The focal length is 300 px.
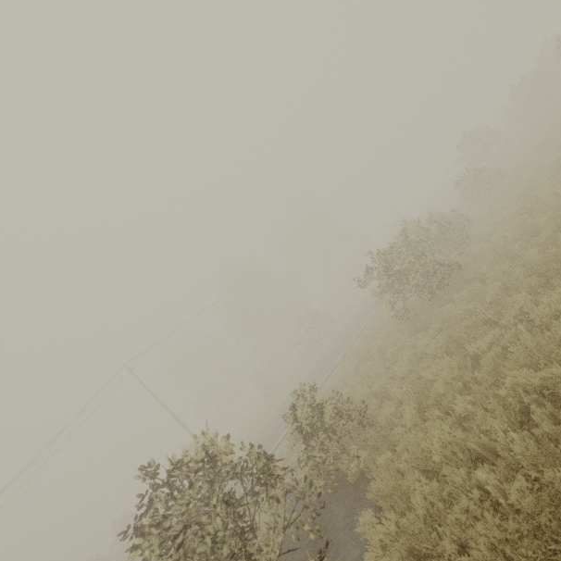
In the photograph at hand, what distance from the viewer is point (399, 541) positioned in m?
4.08

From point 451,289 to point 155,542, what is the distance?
35.7ft

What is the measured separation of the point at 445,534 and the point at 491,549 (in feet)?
2.70

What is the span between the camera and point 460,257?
1179cm

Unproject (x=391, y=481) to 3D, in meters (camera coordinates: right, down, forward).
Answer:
(2.10, 3.82, 5.49)

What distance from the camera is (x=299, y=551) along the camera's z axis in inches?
270

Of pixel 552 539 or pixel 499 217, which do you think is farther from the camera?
pixel 499 217

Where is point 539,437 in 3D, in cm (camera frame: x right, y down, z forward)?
(359, 218, 399)

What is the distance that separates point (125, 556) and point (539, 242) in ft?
106

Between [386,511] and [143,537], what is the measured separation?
4763 millimetres

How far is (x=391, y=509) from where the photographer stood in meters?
4.99

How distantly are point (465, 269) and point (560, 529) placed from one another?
368 inches

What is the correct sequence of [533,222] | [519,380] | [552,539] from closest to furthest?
[552,539]
[519,380]
[533,222]

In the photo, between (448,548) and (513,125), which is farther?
(513,125)

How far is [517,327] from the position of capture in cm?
611

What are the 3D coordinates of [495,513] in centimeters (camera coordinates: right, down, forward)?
(281, 304, 375)

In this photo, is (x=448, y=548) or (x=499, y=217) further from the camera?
(x=499, y=217)

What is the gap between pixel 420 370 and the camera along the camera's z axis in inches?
299

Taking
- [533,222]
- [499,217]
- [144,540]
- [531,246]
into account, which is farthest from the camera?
[499,217]
